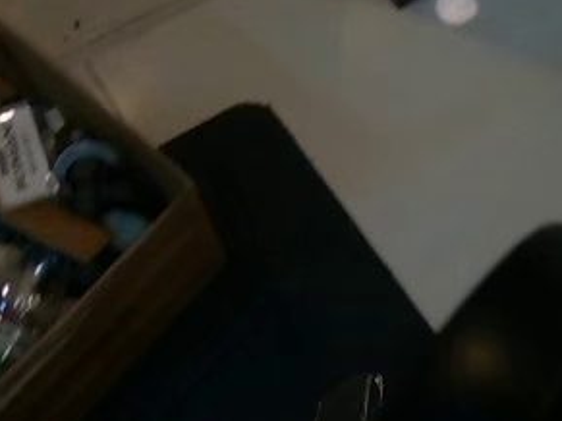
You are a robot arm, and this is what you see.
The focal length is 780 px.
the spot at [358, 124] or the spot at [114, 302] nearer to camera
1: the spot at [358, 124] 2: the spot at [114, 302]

2

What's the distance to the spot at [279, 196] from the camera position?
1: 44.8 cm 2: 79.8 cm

2

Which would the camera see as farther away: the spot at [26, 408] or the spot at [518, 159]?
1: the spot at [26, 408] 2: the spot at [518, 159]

2

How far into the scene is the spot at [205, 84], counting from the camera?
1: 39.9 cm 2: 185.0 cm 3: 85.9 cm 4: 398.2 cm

3

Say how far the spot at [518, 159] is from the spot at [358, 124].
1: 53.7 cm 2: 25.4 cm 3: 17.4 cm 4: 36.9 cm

3

